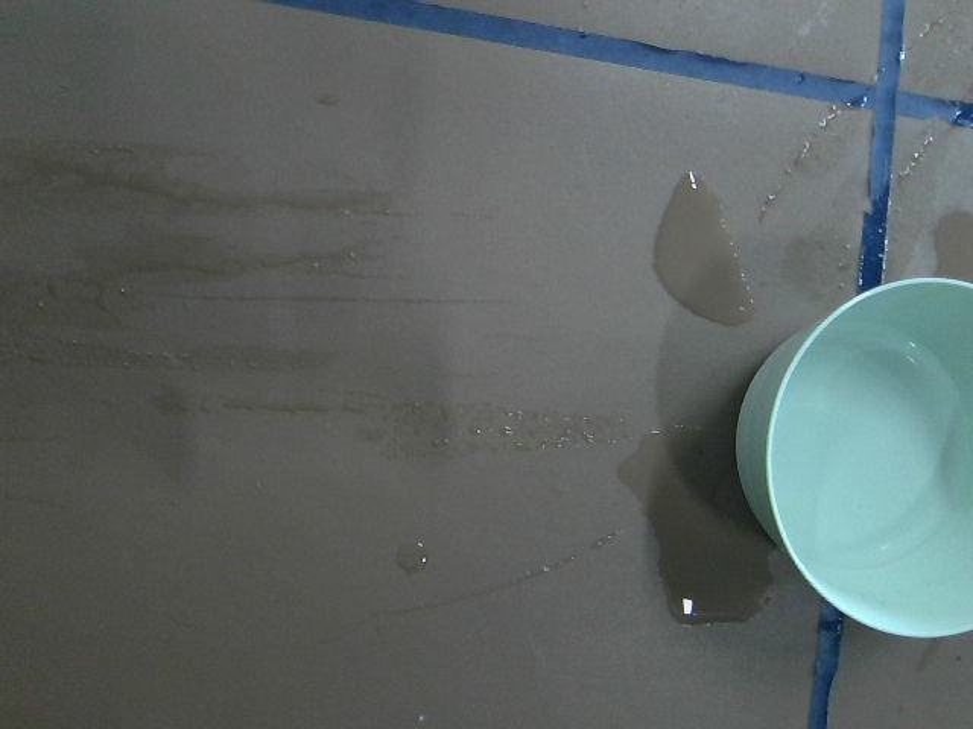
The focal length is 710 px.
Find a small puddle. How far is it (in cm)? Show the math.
Pixel: (697, 265)
Endpoints: (673, 193), (716, 321)
Apparent size = √((716 - 673)² + (321 - 193)²) = 135 px
Real size ≈ 5.2 cm
Distance = focal length · real size / apparent size = 710 · 5.2 / 135 = 27.3 cm
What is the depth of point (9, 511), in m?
0.243
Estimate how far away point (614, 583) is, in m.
0.270
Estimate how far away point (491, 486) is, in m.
0.264
